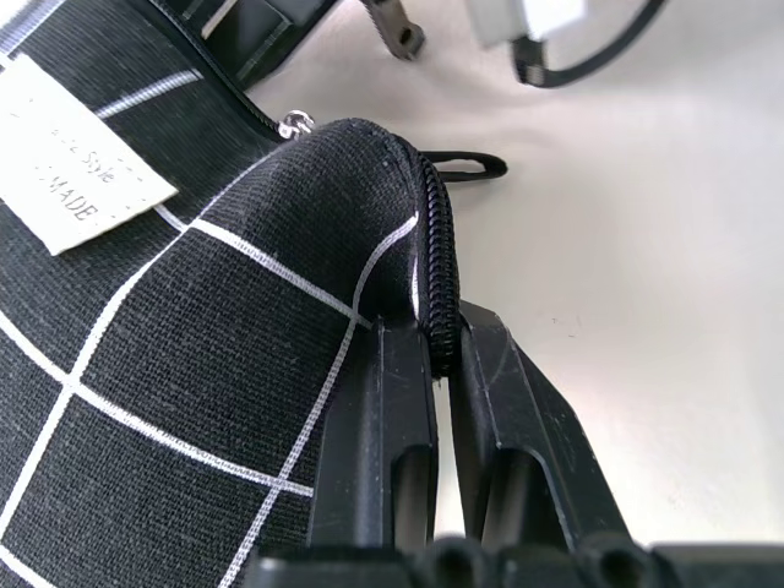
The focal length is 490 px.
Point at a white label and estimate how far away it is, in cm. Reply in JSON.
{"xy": [75, 154], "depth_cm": 10.2}
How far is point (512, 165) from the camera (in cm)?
18.0
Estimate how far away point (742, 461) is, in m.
0.14
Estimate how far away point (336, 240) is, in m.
0.09
